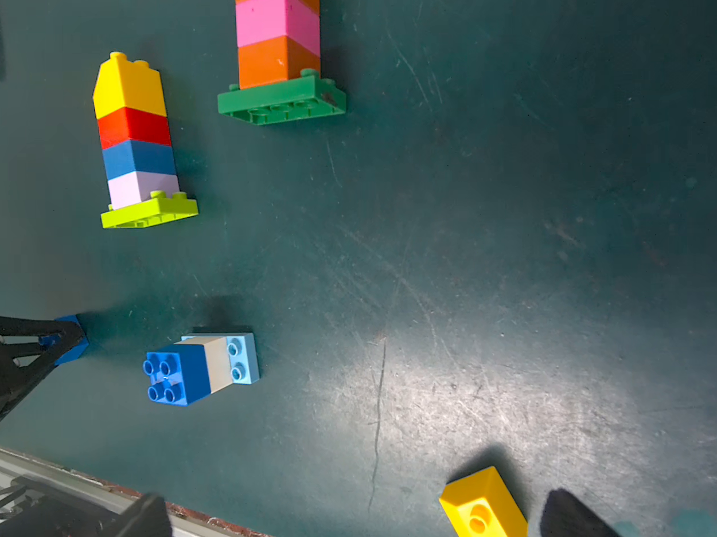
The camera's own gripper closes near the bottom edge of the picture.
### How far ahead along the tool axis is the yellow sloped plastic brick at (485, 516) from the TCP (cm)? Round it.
6 cm along the approach axis.

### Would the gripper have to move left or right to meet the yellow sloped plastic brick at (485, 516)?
Looks like right.

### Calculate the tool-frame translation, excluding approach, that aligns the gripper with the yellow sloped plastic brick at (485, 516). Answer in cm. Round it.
Move 6 cm right and 8 cm down.

